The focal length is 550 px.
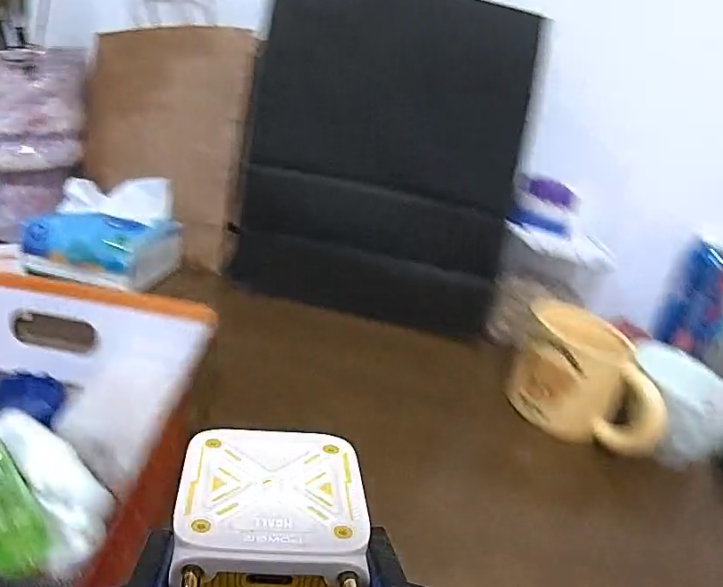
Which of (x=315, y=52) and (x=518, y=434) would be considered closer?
(x=518, y=434)

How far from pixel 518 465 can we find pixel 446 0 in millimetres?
390

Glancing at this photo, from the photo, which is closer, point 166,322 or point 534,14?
point 166,322

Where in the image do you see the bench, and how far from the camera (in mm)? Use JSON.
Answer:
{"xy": [409, 400], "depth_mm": 408}

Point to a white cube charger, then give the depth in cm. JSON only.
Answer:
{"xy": [270, 507], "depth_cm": 10.1}

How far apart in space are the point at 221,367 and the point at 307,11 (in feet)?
1.080

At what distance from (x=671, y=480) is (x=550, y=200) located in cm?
26.9

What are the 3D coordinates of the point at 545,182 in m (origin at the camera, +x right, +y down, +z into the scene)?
(0.176, -0.109, 0.495)

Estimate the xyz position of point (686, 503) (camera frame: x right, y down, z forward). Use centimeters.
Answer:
(26.9, 14.9, 36.0)

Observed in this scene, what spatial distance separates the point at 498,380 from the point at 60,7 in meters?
0.665

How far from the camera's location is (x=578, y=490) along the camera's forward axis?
0.348 meters

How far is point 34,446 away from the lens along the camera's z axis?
20.8 cm

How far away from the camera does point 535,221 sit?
19.65 inches

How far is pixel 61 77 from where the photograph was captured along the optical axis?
1.680 ft

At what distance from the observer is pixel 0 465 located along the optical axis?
189mm

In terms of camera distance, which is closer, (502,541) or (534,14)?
(502,541)

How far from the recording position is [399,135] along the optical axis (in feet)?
1.586

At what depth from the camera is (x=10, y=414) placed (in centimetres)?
22.0

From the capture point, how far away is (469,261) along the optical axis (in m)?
0.510
